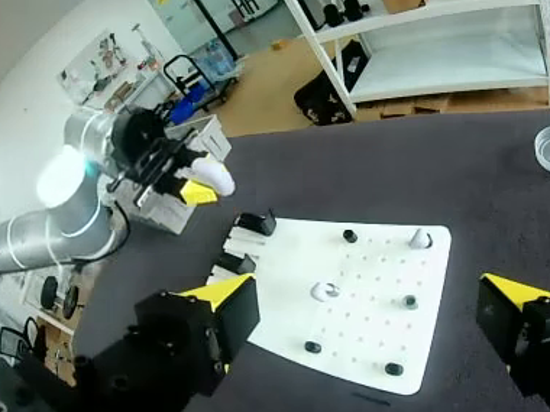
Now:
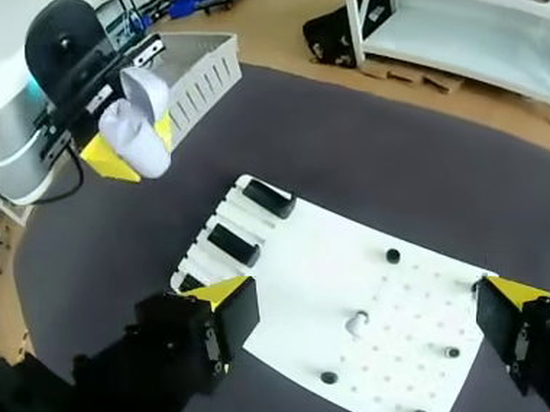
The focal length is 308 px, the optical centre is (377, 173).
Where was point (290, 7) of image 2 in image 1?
[280, 85]
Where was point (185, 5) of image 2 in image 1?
[184, 108]
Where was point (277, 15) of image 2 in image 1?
[270, 95]
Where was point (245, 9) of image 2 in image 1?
[240, 98]
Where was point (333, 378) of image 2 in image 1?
[315, 346]
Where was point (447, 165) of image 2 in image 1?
[390, 155]
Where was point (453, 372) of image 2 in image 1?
[418, 323]
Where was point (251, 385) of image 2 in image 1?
[258, 372]
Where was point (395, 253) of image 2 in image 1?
[350, 233]
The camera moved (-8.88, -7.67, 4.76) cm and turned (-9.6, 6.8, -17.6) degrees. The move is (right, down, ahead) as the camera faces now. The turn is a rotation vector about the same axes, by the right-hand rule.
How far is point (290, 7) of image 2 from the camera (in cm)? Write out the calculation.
In image 1: (280, 85)
Lens distortion: too large to triangulate
Estimated depth ~ 230.1 cm
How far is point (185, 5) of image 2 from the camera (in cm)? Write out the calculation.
In image 1: (184, 108)
Lens distortion: too large to triangulate
Estimated depth ~ 252.8 cm
